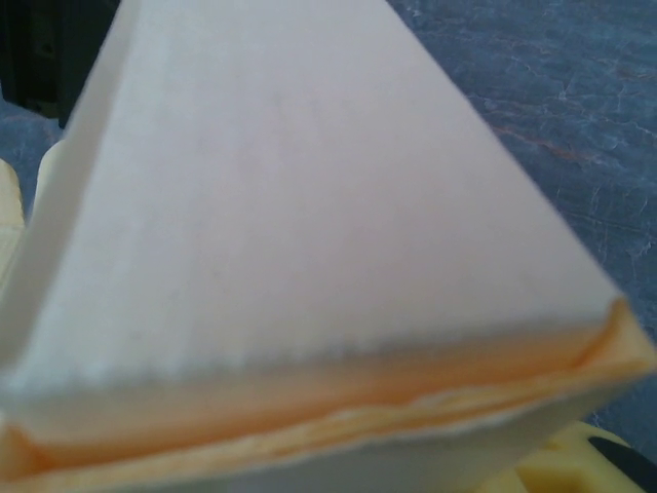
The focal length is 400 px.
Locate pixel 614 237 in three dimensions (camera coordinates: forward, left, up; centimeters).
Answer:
(21.6, -15.3, 0.3)

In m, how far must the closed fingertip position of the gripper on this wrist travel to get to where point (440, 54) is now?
0.320

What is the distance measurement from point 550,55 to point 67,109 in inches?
12.62

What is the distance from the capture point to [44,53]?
5.26 inches

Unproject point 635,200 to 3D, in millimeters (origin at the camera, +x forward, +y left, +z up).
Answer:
(225, -171, 24)

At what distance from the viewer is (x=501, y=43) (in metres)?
0.323

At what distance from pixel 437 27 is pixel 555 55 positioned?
10.5 centimetres

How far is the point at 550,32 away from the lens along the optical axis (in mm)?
317

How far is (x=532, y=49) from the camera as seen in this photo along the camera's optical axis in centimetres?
31.0

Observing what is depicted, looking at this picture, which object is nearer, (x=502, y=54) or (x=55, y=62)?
(x=55, y=62)

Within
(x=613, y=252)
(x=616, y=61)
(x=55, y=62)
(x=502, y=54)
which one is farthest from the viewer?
(x=502, y=54)

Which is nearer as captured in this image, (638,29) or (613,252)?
(613,252)

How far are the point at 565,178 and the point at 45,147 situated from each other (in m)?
0.456

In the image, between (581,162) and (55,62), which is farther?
(581,162)

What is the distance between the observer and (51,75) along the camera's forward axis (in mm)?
139

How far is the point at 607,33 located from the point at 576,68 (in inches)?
1.79

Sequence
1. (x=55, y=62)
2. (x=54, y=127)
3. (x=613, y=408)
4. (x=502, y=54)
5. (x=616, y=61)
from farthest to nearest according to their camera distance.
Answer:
1. (x=54, y=127)
2. (x=502, y=54)
3. (x=616, y=61)
4. (x=613, y=408)
5. (x=55, y=62)

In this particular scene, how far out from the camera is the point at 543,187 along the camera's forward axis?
0.243m

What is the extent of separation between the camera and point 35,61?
0.136 metres

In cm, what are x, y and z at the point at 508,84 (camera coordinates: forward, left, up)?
(29.7, -13.1, 11.8)

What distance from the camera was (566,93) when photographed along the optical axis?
0.279m

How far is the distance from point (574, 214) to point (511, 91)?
114 mm

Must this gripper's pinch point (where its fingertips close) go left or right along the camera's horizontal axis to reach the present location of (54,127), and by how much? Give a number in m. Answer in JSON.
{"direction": "left", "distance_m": 0.288}

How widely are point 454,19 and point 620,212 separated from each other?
0.759 feet

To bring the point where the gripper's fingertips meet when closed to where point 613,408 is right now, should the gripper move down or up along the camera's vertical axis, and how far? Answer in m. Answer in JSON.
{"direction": "down", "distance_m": 0.038}

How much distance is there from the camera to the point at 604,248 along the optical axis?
8.43 inches

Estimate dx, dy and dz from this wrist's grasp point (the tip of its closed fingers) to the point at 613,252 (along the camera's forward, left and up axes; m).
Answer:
(0.119, -0.149, 0.030)
